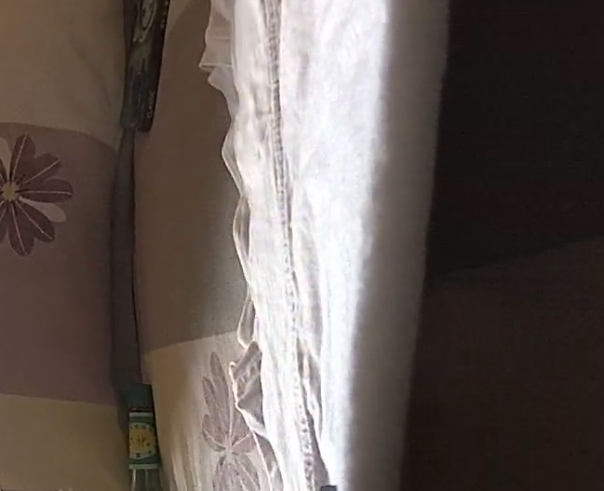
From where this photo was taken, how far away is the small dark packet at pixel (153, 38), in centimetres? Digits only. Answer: 55.7
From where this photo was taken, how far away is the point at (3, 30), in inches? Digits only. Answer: 23.5
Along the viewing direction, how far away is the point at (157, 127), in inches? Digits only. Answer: 21.9
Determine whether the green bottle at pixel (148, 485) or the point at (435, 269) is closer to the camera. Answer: point at (435, 269)
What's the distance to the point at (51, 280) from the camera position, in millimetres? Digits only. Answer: 585
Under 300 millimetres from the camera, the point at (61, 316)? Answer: no
